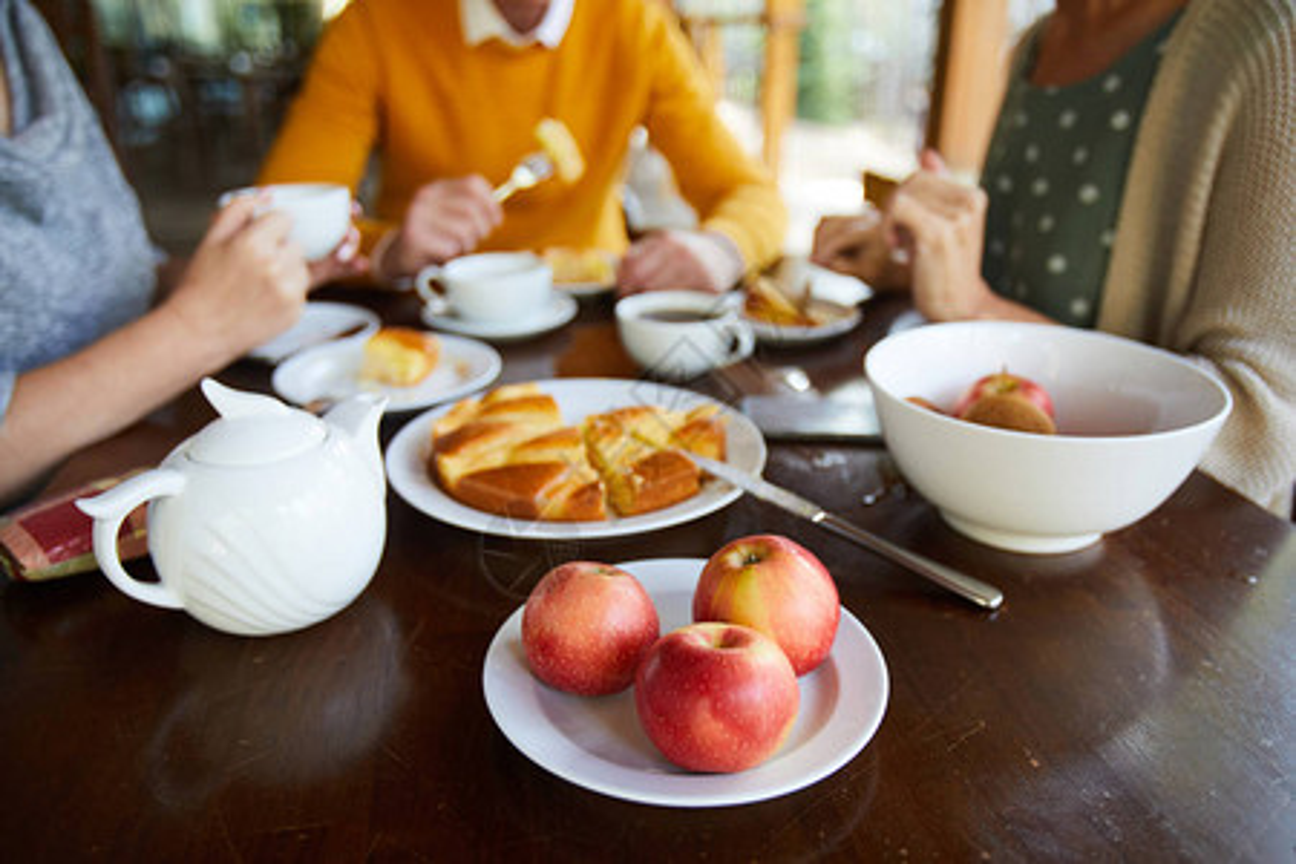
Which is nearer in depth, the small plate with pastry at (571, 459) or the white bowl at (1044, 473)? the white bowl
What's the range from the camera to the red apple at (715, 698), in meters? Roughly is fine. 0.47 meters
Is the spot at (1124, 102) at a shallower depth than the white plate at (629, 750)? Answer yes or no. no
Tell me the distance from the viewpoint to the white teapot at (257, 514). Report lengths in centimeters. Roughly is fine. 54 centimeters
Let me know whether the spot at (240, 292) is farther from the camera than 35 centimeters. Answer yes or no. yes
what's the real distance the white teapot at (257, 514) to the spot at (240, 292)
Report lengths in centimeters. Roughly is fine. 39 centimeters
